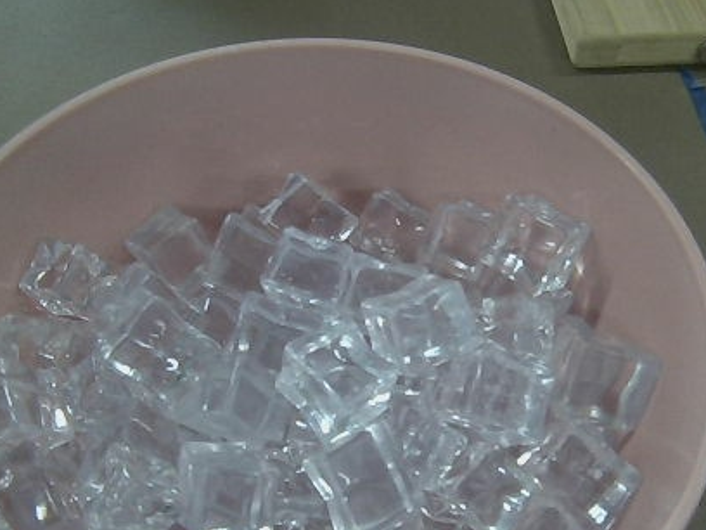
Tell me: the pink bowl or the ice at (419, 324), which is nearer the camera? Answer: the ice
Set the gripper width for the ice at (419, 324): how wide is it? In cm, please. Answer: 3.0 cm
